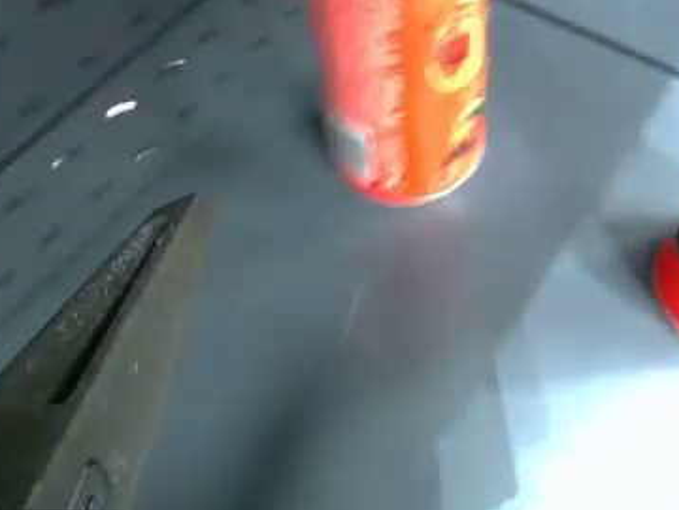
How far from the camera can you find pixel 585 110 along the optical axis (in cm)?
25.7

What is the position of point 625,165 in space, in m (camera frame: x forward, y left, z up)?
(0.242, -0.117, 0.036)

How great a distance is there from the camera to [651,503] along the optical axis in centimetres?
18.5

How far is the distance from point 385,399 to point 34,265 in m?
0.136

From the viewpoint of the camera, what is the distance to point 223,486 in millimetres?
200

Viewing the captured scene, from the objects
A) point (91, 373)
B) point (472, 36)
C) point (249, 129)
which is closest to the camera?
point (91, 373)

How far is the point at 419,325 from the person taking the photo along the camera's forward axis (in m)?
0.219

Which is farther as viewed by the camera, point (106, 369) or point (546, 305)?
point (546, 305)

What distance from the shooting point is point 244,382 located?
0.704 feet

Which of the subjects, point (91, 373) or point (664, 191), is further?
point (664, 191)

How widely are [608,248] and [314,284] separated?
11.1 centimetres

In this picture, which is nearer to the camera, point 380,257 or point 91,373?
point 91,373

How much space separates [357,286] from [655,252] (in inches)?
4.44

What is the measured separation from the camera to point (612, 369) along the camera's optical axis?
0.672 ft

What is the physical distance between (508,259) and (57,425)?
0.181 metres

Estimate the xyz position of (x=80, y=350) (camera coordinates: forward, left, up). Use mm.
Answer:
(87, 34, -13)

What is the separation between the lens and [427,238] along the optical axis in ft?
0.771

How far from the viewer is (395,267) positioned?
230mm

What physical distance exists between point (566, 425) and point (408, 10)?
13.9 centimetres

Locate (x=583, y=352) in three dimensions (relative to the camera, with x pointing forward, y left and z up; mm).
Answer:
(208, -85, -34)

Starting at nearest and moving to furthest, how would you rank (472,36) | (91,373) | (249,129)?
(91,373), (472,36), (249,129)

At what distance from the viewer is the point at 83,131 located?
22.6 centimetres

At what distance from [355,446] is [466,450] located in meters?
0.036
